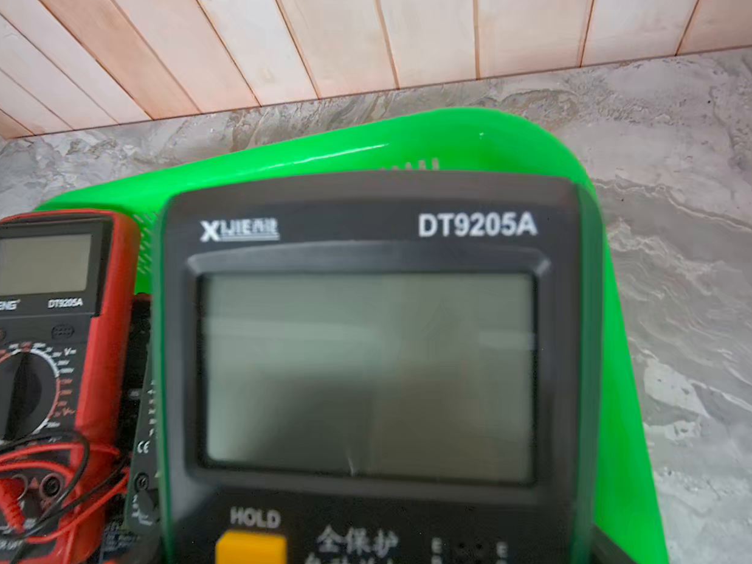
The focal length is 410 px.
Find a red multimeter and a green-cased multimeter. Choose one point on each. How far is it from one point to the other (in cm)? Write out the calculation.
Red multimeter: at (22, 462), depth ≈ 20.5 cm
Green-cased multimeter: at (379, 401), depth ≈ 7.7 cm
Gap across the image ≈ 18.7 cm
Depth gap = 20.5 - 7.7 = 12.8 cm
Total distance = √(gap across the image² + depth gap²) = √(18.7² + 12.8²) = 22.7 cm
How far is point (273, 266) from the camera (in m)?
0.080
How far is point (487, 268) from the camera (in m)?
0.073
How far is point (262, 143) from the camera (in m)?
0.377
